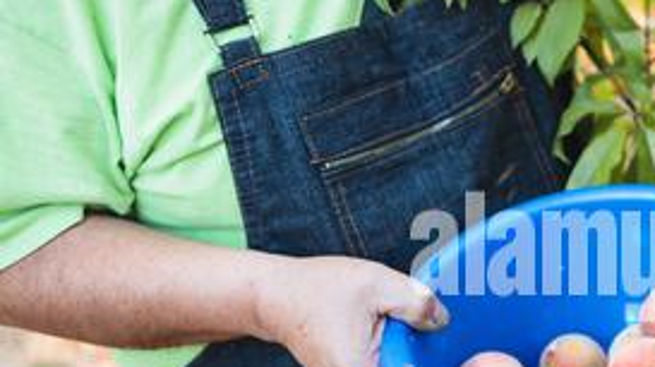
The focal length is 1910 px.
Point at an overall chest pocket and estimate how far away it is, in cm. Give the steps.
Position in the image: (430, 149)
Opposite edges: (329, 195), (529, 104)
Span in the image = √((529 - 329)² + (195 - 104)²) = 220 px
Actual span ≈ 18.2 cm
Distance = focal length × actual span / span in the image = 1910 × 18.2 / 220 = 158.0 cm
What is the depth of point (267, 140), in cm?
153.1
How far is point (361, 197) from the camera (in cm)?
156.0
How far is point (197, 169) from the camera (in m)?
1.534
